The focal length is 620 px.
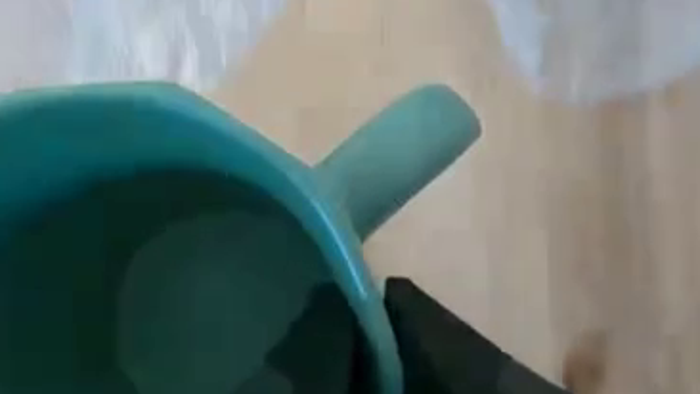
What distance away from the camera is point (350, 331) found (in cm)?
8.2

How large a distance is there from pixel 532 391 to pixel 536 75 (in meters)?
0.181

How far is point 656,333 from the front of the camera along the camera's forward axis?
0.210 meters

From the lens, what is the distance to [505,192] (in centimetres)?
22.0

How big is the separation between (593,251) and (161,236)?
0.148 metres

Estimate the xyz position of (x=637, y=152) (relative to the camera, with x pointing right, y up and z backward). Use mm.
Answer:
(101, 16, -224)

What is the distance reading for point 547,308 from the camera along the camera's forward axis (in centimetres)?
21.1

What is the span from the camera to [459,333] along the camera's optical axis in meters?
0.083

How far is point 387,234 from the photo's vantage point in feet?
0.709

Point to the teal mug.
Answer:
(88, 339)

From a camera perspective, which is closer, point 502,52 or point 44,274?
point 44,274

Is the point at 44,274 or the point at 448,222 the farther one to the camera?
the point at 448,222

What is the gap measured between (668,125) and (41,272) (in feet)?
0.680

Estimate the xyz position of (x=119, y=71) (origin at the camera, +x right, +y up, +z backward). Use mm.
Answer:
(-86, 47, -228)

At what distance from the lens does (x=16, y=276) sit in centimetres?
12.2

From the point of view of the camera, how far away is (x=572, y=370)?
0.679ft

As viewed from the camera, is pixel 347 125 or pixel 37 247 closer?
pixel 37 247
